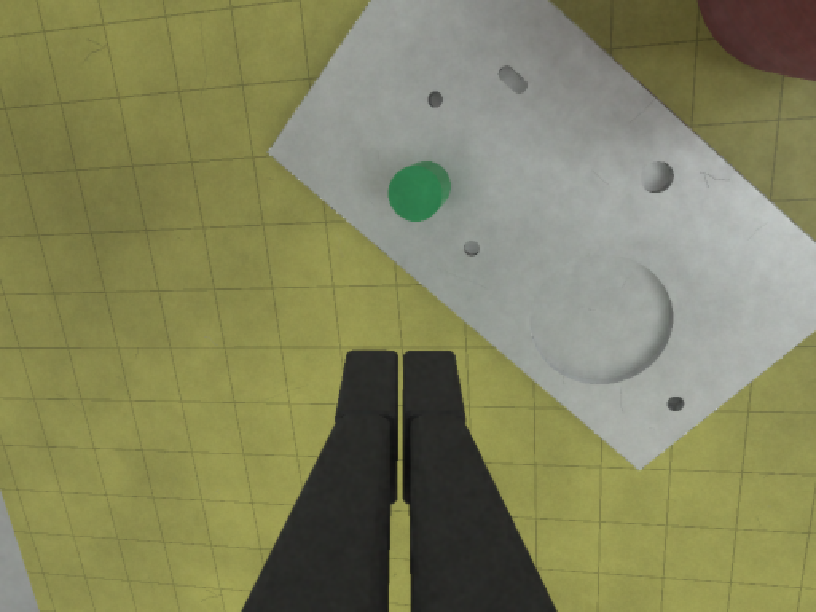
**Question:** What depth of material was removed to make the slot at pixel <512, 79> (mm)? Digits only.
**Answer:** 5

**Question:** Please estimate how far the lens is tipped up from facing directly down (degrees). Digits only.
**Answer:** 21

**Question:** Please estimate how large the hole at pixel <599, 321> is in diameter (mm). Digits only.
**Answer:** 45

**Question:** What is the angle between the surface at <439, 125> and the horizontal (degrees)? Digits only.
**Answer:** 0

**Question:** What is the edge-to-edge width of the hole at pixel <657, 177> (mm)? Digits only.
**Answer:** 9

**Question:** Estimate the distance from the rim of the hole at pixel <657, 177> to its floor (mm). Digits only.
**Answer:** 5

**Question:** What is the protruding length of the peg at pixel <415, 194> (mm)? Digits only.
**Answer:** 20

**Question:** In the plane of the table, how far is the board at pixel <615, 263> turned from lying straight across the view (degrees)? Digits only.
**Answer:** 39

